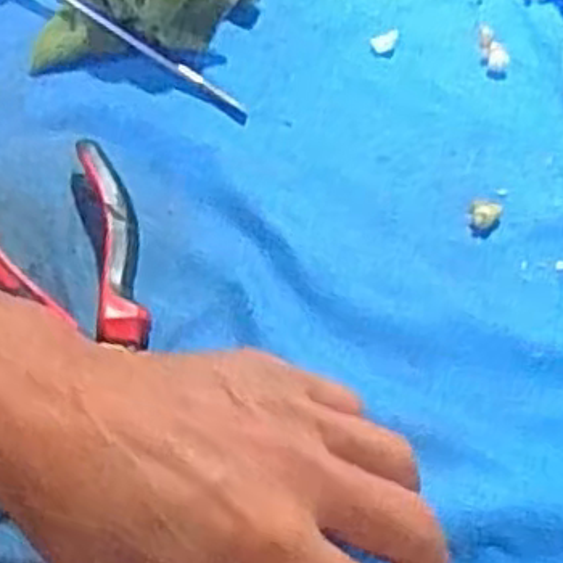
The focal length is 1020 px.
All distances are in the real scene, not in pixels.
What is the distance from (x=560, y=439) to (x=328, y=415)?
0.463 ft

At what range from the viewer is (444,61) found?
0.533 metres

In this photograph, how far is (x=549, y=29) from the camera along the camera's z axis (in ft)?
1.794

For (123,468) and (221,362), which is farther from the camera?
(221,362)

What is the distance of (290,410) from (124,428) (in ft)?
0.173

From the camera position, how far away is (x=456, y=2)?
1.820ft

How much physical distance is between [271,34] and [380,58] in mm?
57

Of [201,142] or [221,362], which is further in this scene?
[201,142]

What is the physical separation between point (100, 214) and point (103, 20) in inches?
4.46

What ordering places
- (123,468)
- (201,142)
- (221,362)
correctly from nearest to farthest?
(123,468) < (221,362) < (201,142)

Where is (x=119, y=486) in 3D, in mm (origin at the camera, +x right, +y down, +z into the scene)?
(-47, 59, 286)

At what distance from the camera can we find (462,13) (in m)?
0.551

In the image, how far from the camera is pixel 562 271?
0.468m

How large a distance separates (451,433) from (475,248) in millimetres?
97

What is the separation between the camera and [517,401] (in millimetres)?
432

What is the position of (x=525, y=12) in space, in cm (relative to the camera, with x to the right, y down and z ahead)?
(12.3, -13.7, 55.3)

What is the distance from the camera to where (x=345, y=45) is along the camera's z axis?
0.534 meters

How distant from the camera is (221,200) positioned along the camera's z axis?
47.0 cm

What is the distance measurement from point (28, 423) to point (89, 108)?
231 mm

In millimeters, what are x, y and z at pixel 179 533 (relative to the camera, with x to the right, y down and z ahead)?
(-29, 71, 280)

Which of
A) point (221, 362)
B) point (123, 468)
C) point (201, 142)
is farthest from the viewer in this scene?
point (201, 142)

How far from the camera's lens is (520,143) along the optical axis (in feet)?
1.665
